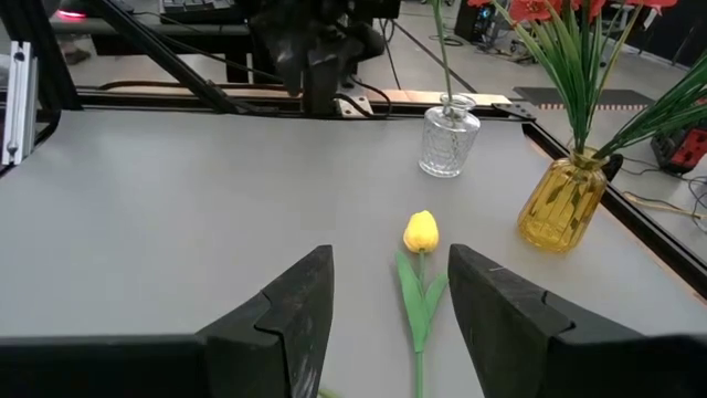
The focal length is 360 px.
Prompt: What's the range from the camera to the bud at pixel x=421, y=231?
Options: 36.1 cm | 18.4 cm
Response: 36.1 cm

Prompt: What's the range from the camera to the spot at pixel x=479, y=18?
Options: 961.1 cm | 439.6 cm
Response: 439.6 cm

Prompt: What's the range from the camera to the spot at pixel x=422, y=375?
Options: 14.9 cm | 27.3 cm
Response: 27.3 cm

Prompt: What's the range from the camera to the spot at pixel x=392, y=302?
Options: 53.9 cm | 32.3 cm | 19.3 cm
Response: 32.3 cm

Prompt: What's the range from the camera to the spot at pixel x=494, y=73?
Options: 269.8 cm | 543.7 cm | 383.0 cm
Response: 383.0 cm

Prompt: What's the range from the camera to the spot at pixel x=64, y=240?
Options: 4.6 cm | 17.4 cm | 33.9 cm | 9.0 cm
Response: 33.9 cm

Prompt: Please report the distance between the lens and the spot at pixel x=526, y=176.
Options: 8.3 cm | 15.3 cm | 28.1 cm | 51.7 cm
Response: 51.7 cm

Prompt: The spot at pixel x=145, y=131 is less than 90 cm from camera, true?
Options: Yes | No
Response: Yes

